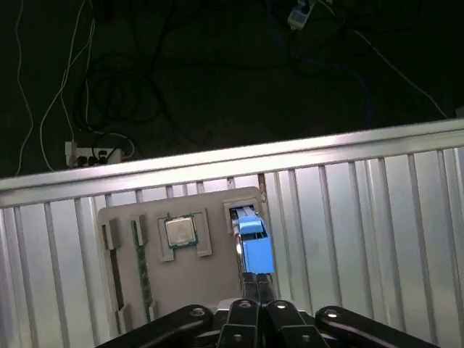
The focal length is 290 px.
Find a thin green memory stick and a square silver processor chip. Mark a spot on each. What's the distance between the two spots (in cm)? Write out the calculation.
Thin green memory stick: at (143, 270), depth ≈ 34.5 cm
Square silver processor chip: at (179, 232), depth ≈ 34.9 cm
Gap across the image ≈ 6.3 cm
Depth gap = 34.9 − 34.5 = 0.4 cm
Distance = √(gap across the image² + depth gap²) = √(6.3² + 0.4²) = 6.3 cm
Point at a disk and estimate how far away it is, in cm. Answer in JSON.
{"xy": [254, 246], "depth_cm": 21.1}
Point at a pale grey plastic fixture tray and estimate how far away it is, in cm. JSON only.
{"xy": [214, 286], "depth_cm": 36.0}
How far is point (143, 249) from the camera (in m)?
0.355
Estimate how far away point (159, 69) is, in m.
1.195
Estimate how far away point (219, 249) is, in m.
0.360
